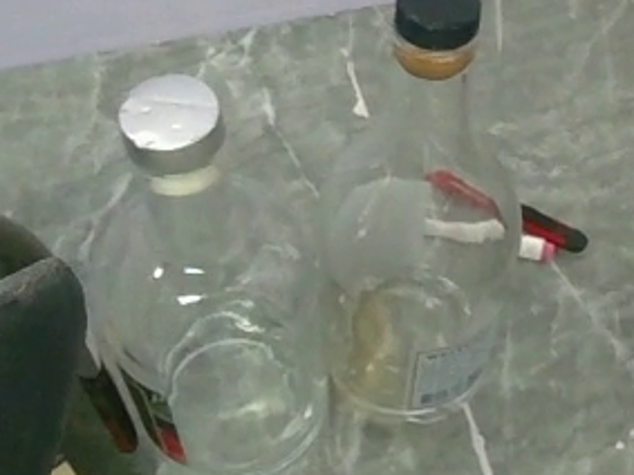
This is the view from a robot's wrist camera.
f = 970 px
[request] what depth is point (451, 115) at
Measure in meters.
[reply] About 0.347 meters.
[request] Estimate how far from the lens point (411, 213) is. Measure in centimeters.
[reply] About 38.2 centimeters from the camera.
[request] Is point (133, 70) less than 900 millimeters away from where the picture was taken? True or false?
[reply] True.
